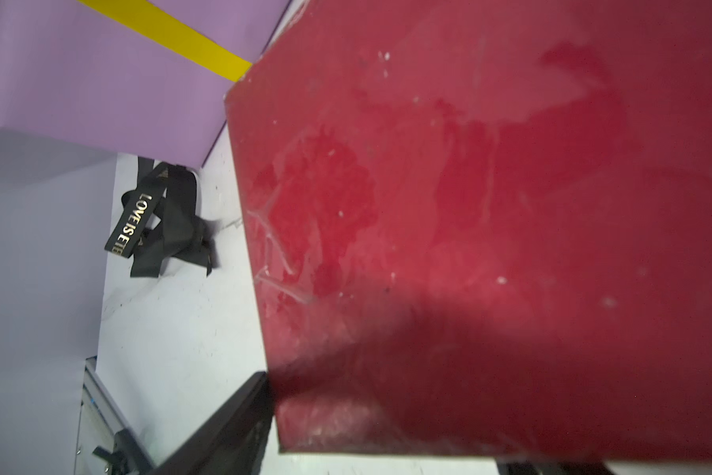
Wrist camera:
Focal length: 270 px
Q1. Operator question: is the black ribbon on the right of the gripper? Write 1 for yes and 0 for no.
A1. 0

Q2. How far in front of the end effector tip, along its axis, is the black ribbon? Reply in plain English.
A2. The black ribbon: 18.3 centimeters.

